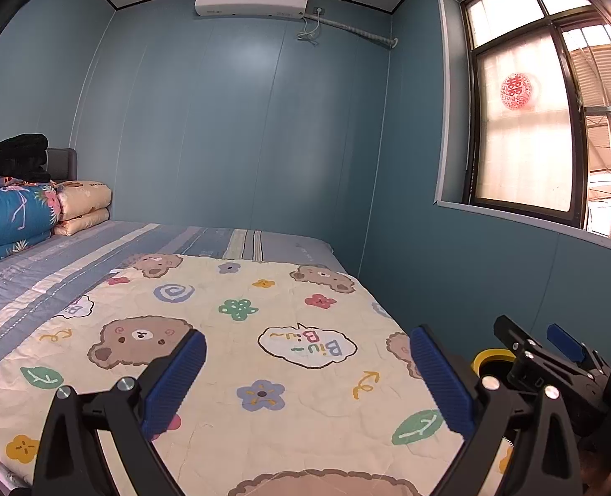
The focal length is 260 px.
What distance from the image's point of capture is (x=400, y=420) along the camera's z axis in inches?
11.66

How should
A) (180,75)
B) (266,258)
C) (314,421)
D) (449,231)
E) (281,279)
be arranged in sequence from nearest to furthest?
(314,421) < (281,279) < (449,231) < (266,258) < (180,75)

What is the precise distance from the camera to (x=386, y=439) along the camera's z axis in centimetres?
26.4

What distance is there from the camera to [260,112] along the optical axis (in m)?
1.640

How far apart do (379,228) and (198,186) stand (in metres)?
1.321

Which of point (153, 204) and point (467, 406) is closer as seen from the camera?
point (467, 406)

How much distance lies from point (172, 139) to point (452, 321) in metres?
2.063

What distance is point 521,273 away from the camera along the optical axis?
0.565 m

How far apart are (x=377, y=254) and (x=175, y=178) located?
155.4 cm

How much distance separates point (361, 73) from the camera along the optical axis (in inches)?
64.20

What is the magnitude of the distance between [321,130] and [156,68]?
148.5cm

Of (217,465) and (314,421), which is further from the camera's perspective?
(314,421)

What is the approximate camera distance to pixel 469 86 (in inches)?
37.26

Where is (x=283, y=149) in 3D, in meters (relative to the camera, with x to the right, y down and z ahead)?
(-0.160, -0.706, 1.724)

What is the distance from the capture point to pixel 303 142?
1727mm

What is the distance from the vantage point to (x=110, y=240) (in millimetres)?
1108

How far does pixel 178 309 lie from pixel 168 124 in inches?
65.60

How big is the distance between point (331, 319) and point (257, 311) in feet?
0.591

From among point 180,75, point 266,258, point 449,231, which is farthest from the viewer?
point 180,75

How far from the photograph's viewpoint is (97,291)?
518 mm

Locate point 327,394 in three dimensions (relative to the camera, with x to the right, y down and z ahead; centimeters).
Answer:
(3.5, 23.5, 36.3)

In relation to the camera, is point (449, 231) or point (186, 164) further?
point (186, 164)

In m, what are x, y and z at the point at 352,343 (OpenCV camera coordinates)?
(0.100, 0.201, 0.510)
